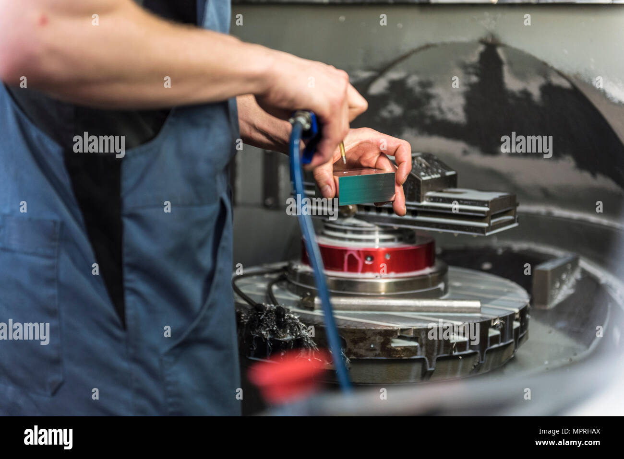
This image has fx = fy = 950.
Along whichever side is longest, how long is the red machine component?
0.22m.
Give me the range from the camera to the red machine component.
1.54m.
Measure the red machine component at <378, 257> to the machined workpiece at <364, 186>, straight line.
0.25m.
